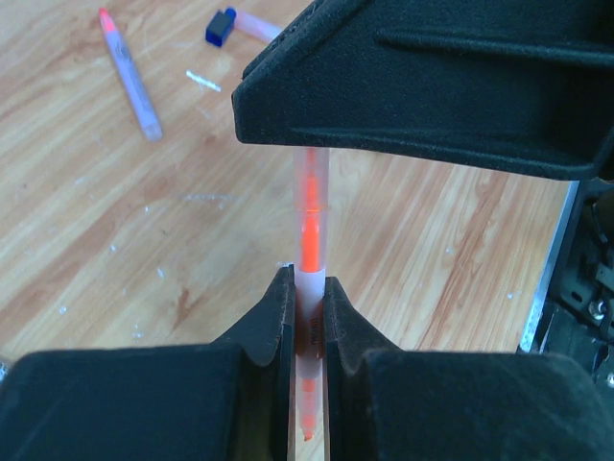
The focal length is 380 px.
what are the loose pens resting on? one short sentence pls They are lying on a wooden tabletop.
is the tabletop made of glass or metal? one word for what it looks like Wood
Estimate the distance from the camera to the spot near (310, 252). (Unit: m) 0.108 m.
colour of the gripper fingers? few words black
